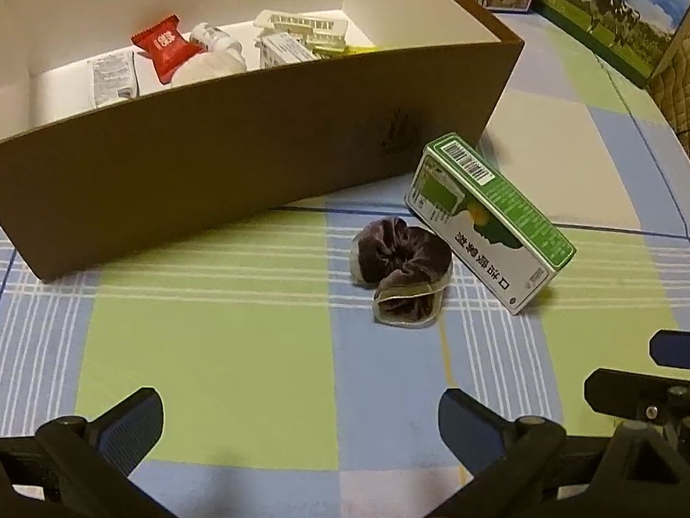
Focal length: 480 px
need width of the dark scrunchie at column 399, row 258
That'd be about 0.059 m.
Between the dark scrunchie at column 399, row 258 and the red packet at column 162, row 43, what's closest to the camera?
Going with the dark scrunchie.
